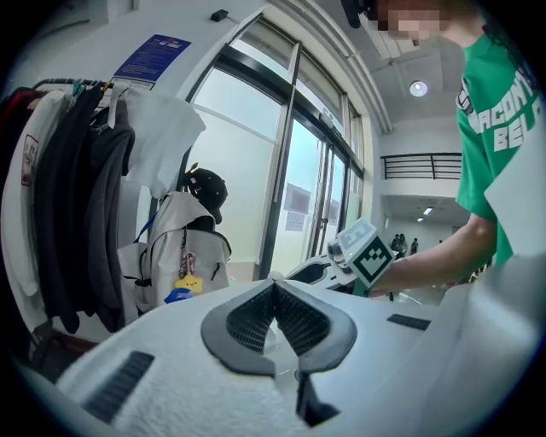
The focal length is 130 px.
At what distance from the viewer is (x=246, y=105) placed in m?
1.06

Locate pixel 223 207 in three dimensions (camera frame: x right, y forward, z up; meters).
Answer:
(-0.412, 1.028, 0.070)

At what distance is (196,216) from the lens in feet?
1.41

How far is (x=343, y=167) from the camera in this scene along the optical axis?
87.69 inches

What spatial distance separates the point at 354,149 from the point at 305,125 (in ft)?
6.72

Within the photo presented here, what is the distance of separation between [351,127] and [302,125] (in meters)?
2.32

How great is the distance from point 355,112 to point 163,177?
488.8 cm

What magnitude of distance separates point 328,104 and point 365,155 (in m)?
1.74

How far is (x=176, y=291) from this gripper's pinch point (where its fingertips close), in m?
0.19

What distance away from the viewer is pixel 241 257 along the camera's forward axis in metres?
1.15

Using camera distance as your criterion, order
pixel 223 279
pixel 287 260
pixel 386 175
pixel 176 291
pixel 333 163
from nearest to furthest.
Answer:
1. pixel 176 291
2. pixel 223 279
3. pixel 287 260
4. pixel 333 163
5. pixel 386 175

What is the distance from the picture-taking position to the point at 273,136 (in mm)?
1276

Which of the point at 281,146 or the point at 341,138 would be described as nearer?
the point at 281,146

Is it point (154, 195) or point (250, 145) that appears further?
point (250, 145)

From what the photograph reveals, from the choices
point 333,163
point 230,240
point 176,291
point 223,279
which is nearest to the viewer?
point 176,291

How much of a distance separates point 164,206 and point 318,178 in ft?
5.86

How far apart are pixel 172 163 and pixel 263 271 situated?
1167mm

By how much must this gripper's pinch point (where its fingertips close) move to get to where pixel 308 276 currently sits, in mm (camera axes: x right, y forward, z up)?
(66, 137, -73)

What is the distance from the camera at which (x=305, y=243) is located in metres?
1.70

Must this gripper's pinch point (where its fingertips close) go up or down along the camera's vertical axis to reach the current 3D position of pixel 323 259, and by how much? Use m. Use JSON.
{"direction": "down", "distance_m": 0.034}

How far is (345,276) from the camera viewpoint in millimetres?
168

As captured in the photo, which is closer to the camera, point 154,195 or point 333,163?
point 154,195

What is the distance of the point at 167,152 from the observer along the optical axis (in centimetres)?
34.7

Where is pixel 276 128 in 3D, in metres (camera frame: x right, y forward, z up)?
(0.047, 1.291, 0.994)

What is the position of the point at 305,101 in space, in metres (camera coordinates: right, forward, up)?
(0.448, 1.373, 1.547)

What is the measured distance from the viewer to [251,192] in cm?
117.1

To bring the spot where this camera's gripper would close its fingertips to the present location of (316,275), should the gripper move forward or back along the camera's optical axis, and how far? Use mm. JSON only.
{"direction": "forward", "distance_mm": 132}
